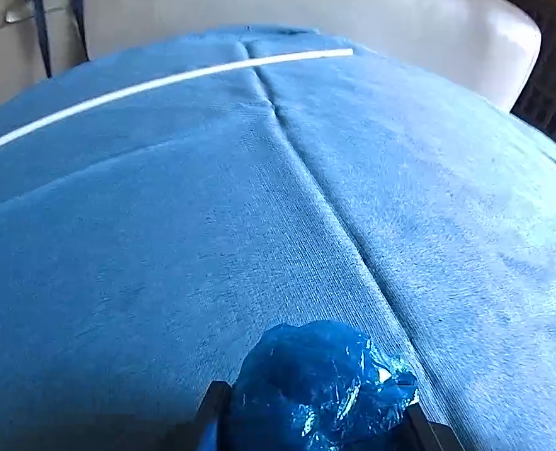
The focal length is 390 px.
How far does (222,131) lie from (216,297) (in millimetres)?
183

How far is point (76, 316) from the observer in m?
0.190

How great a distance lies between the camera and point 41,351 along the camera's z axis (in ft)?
0.558

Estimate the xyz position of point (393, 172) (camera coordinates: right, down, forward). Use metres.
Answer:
(0.100, -0.048, 0.327)

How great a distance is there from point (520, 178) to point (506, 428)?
303 mm

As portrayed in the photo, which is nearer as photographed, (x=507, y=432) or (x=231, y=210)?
(x=507, y=432)

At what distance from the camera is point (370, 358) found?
0.338ft

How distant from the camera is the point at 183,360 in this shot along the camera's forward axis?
0.179 meters

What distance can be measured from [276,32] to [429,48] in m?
0.292

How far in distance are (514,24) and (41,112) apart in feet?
2.744

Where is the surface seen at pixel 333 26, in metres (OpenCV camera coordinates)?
(0.088, -0.350, 0.603)

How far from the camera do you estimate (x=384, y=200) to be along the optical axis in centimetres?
29.5

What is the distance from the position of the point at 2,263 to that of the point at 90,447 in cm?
14.2

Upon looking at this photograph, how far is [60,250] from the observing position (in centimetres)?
22.3

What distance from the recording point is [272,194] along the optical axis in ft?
0.926

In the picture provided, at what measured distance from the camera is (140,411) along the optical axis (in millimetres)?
157

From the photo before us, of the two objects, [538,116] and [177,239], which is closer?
[177,239]

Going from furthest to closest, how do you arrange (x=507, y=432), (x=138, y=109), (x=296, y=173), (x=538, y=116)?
(x=538, y=116)
(x=138, y=109)
(x=296, y=173)
(x=507, y=432)

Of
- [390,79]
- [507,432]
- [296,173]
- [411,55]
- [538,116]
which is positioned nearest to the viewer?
[507,432]

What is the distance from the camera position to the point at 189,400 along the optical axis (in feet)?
0.539

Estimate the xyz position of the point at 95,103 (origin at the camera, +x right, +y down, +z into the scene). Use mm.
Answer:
(-196, -138, 371)

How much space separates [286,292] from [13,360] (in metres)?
0.161

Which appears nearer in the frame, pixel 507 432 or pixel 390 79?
pixel 507 432
